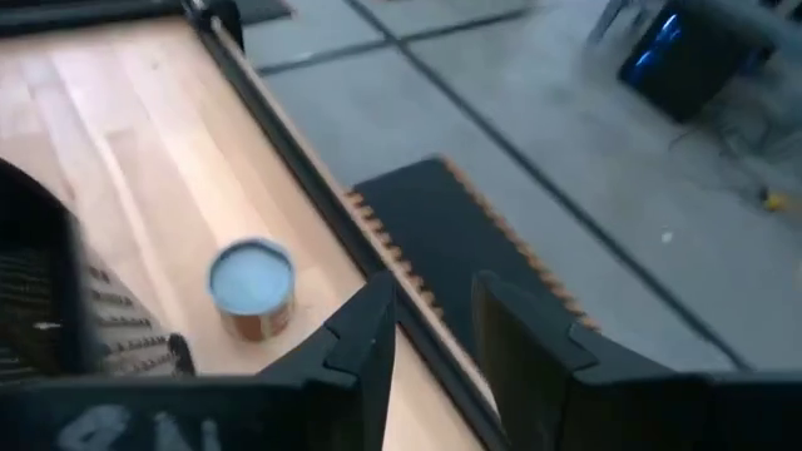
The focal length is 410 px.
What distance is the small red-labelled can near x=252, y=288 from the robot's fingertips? 23.1 cm.
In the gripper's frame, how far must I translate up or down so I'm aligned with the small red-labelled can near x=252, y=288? Down: 9.5 cm.
